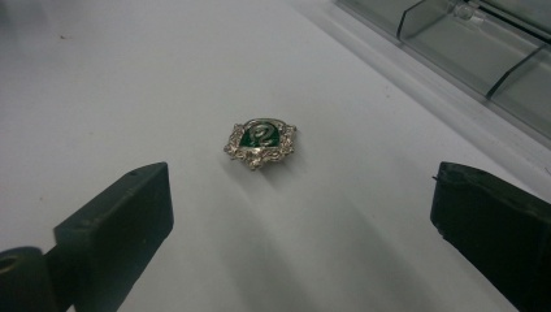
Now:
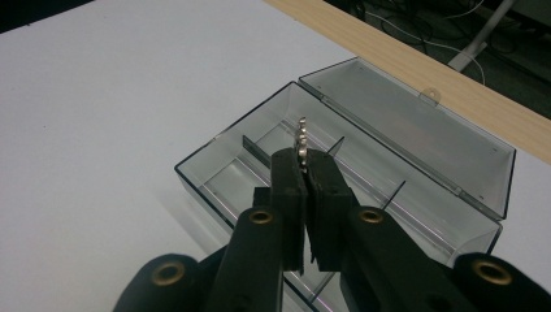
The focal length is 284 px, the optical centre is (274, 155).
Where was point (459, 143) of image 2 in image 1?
out of view
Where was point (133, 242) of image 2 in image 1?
[273, 40]
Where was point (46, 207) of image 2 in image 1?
[187, 13]
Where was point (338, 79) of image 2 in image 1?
out of view
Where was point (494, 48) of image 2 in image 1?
out of view
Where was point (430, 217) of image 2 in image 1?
out of view
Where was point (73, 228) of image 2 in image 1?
[214, 28]
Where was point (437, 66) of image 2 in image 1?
out of view
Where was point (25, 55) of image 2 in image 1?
out of view
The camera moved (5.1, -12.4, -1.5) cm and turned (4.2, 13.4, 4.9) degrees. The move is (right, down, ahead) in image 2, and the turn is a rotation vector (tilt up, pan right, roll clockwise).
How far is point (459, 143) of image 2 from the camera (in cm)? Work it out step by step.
In image 1: out of view, so can't triangulate
Estimated depth ~ 27.5 cm
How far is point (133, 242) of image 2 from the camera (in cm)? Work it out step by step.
In image 1: (273, 40)
Lens distortion: small
Without the rotation = (273, 40) rotated by (-4.2, -13.4, -4.9) degrees = (197, 64)
Disparity in y = 64 - 242 = -178 px
Pixels from centre = 64 - 155 = -91 px
Depth = (focal length * move down - pixels from centre * move ahead) / disparity = (284 * (-12.4) - (-91) * (-1.5)) / (-178) = (-3521.6 - 136.5) / (-178) = -3658.1 / (-178) = 20.6 cm
